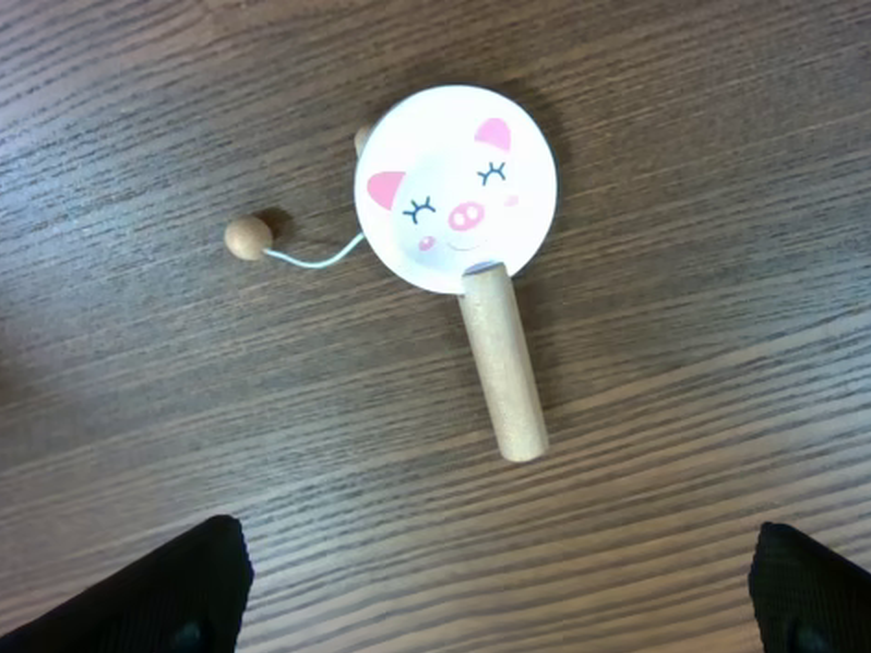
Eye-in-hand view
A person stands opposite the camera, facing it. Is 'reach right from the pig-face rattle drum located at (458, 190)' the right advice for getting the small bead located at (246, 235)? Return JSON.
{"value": "yes"}
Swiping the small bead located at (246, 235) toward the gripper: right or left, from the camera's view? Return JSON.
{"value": "right"}
